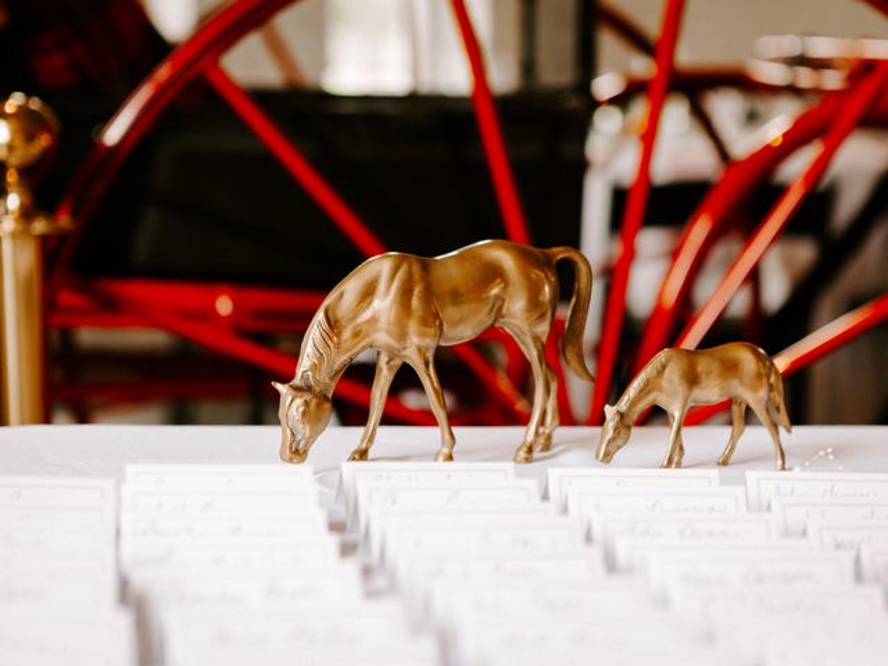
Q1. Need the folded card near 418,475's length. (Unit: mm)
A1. 90 mm

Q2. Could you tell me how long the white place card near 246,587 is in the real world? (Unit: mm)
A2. 99 mm

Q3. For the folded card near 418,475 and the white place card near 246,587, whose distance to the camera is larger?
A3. the folded card

